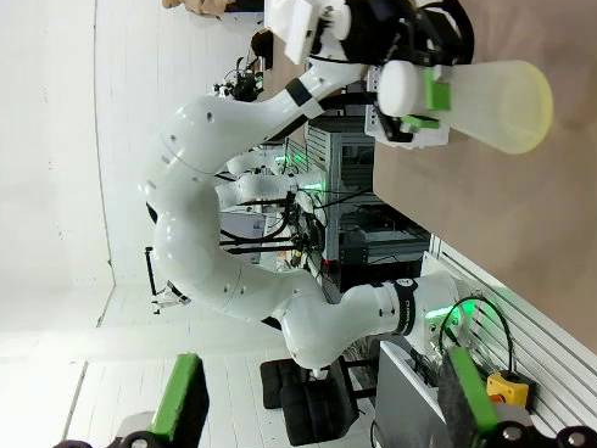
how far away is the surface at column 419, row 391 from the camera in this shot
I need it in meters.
The camera is 0.996 m from the surface at column 419, row 391.

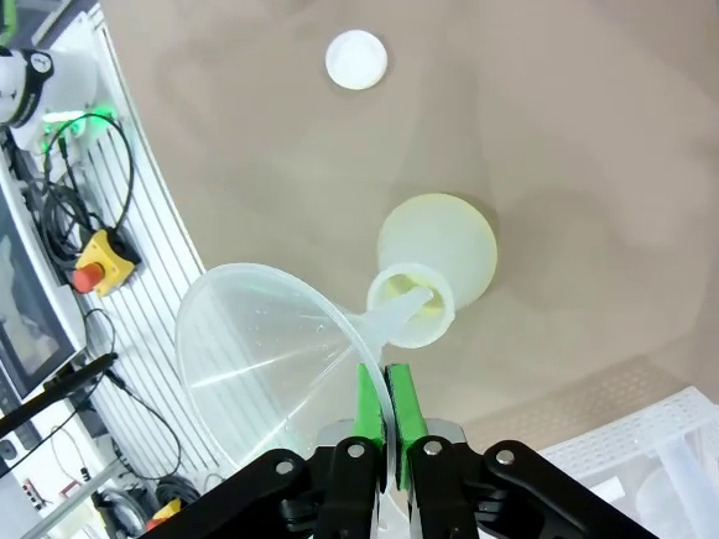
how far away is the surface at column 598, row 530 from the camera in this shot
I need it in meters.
The camera is 0.069 m from the surface at column 598, row 530.

